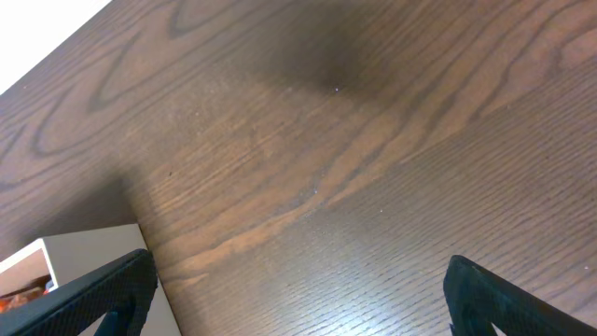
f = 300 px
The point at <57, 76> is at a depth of 15.2 in.
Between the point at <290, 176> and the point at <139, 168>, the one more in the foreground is the point at <290, 176>.
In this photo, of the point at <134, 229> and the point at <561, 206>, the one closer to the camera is the point at <561, 206>.
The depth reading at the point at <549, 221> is 9.2 in.
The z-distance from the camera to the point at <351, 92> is 11.1 in.
